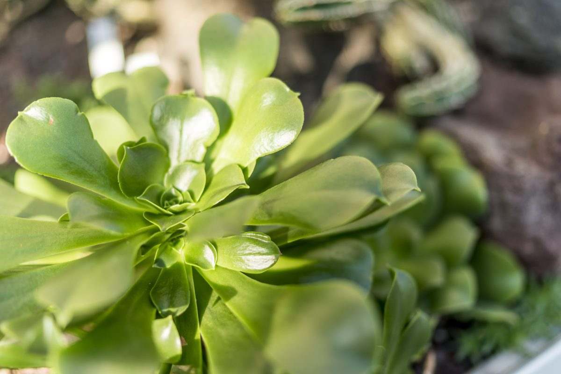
Input: Quick one: is the dark green leaf @ (62, 147) under 10 mm wide?
Output: no
Input: Could you estimate how far the blurred white object @ (104, 47) is from the camera in millimeters?
Output: 436
Input: Give me the depth of the thick leaf @ (320, 195). Measure in millimeters.
Output: 190
